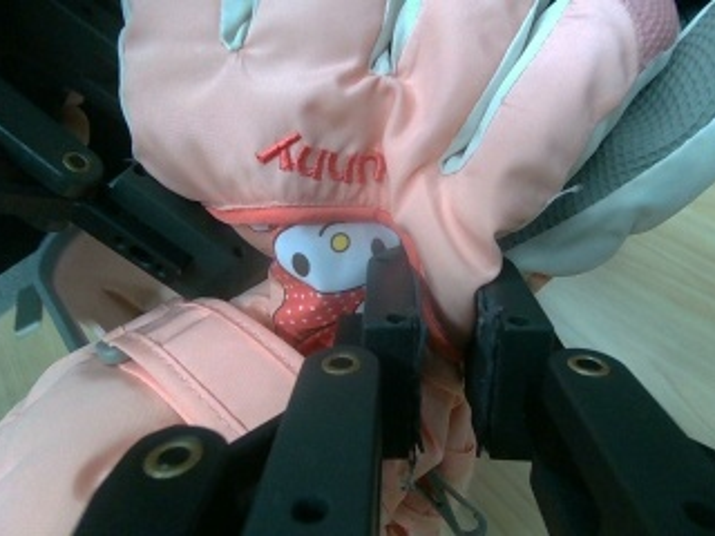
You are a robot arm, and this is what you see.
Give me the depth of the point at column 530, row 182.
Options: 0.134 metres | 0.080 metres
0.080 metres
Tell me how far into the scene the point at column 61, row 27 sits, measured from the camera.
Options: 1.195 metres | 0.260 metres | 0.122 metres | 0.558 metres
0.122 metres
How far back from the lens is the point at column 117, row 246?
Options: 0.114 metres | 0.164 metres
0.114 metres
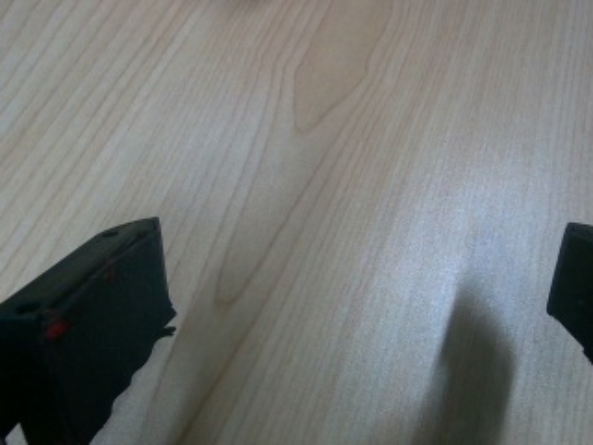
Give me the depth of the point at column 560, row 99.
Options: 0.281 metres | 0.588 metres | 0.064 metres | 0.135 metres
0.135 metres
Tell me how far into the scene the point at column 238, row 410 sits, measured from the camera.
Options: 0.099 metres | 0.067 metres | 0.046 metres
0.099 metres
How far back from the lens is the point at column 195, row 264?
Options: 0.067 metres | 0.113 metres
0.113 metres
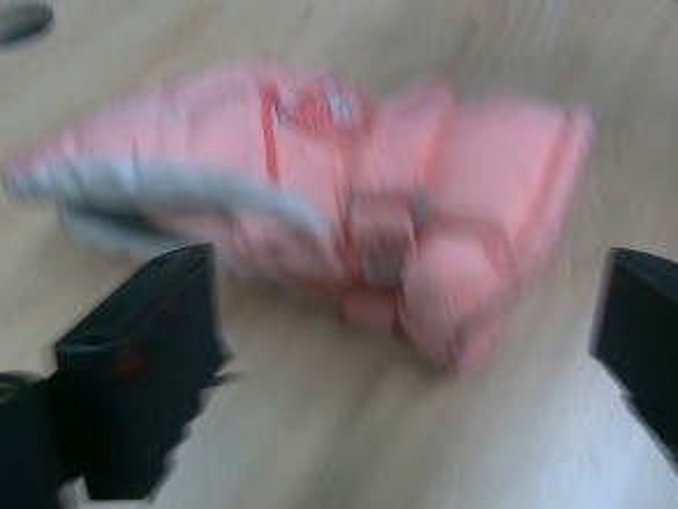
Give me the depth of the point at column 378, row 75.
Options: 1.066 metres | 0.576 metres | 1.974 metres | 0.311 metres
0.311 metres
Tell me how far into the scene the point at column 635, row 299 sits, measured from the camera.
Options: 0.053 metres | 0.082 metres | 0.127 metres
0.082 metres
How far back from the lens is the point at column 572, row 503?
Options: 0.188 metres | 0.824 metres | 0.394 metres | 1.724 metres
0.188 metres
